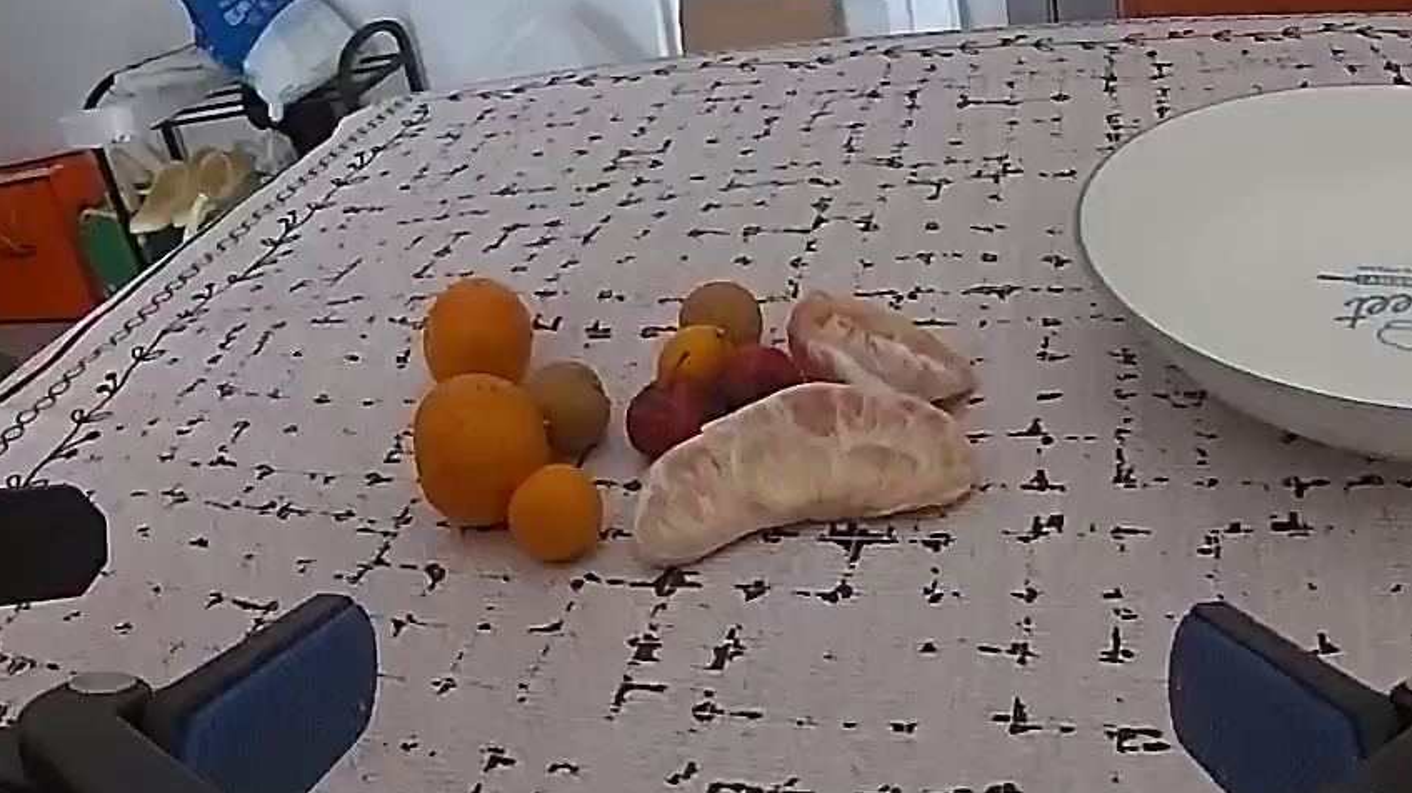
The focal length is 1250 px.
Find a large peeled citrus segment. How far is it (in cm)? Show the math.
Pixel: (817, 447)
Opposite edges: (644, 496), (959, 426)
Apparent size = √((959 - 644)² + (496 - 426)²) = 323 px
Actual size ≈ 8.1 cm
Distance from the camera = focal length × actual size / apparent size = 1250 × 8.1 / 323 = 31.3 cm
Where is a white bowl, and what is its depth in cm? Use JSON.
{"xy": [1382, 267], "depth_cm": 35.7}
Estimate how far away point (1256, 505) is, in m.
0.284
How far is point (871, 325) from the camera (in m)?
0.353
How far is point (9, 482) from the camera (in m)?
0.393
